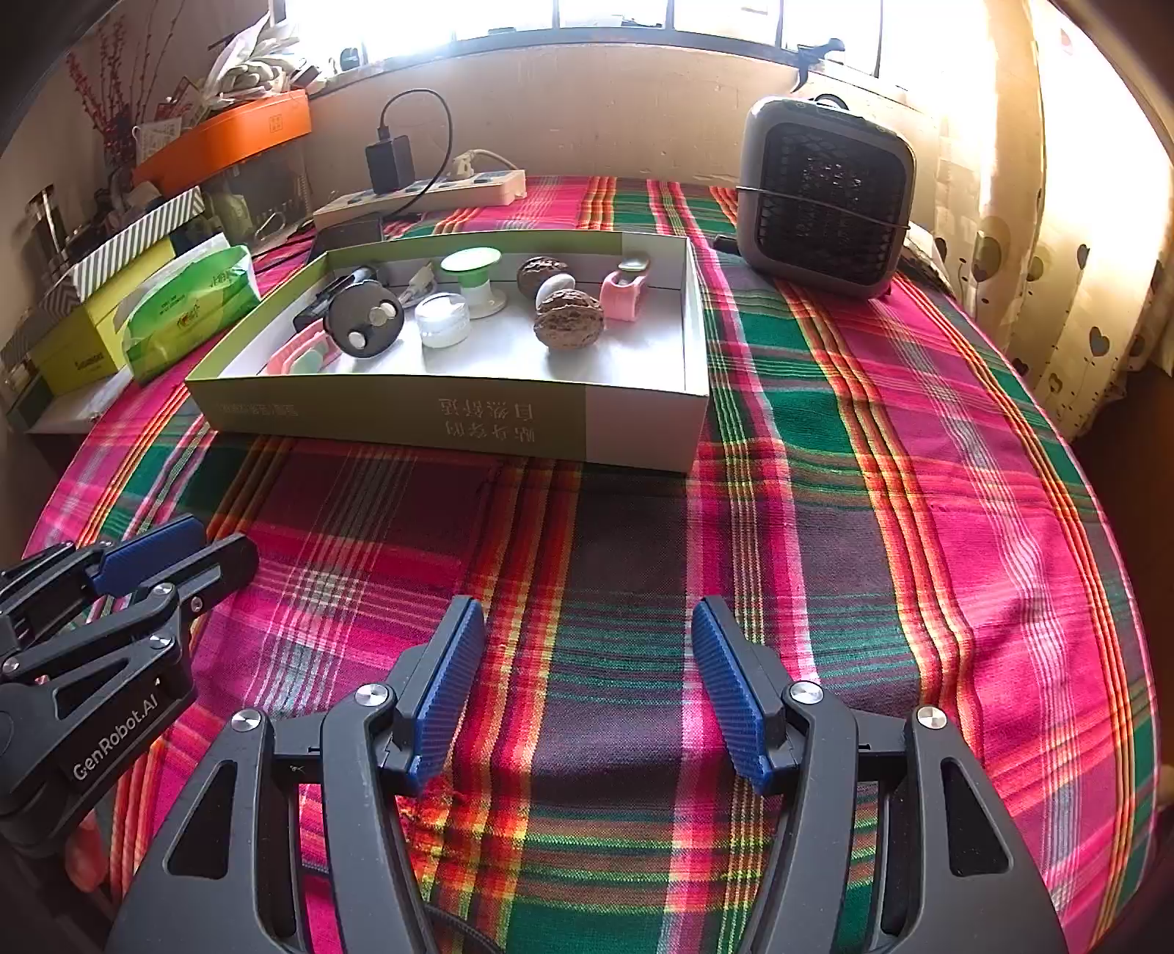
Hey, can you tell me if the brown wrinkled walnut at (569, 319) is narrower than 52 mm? Yep.
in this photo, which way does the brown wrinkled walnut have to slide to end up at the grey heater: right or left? Right.
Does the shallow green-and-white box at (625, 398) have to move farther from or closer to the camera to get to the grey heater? Farther.
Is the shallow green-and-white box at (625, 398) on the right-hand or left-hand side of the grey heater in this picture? Left.
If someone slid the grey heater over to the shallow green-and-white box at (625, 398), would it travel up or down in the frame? Down.
